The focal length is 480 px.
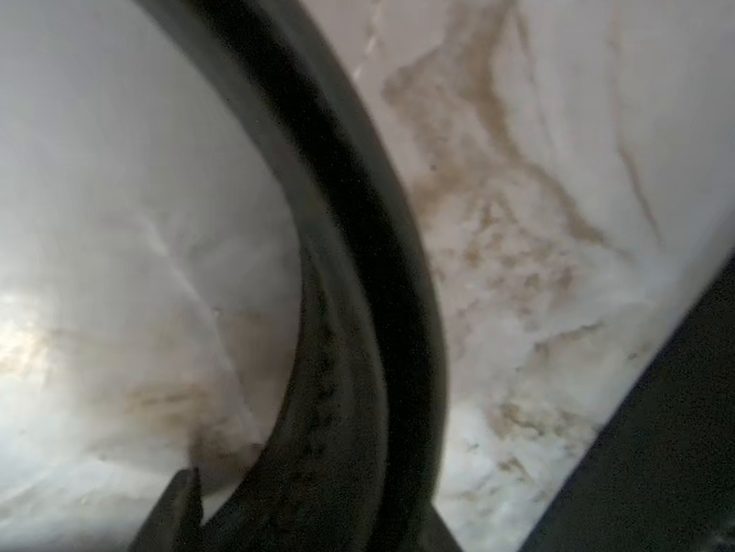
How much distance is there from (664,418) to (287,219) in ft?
0.349

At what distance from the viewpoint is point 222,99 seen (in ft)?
0.214

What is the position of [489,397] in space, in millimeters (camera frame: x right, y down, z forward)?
(27, 25, 118)

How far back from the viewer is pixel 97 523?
94mm

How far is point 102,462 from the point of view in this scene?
0.088 metres

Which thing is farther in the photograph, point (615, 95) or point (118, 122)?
point (615, 95)

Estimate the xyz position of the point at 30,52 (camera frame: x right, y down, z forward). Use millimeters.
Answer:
(-45, -28, 54)

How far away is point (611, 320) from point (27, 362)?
12.2 cm

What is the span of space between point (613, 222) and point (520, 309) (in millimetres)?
25

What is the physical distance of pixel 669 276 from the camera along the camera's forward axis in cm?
12.1

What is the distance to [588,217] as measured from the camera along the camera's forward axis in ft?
0.341

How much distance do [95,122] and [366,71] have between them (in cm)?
4.1

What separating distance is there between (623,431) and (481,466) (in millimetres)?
38

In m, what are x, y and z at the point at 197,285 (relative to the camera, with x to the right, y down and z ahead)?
(-0.030, 0.001, 0.079)

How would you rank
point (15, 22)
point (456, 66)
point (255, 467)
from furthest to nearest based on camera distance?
point (255, 467), point (456, 66), point (15, 22)

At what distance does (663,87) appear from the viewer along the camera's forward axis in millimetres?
96

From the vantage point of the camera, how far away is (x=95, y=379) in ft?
0.260

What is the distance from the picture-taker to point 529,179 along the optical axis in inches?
3.71

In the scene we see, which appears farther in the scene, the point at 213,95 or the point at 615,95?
the point at 615,95

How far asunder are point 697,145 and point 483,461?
0.265 ft

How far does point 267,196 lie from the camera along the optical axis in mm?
76

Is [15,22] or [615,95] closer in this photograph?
[15,22]

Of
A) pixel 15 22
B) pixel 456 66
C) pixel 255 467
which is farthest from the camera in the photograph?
pixel 255 467
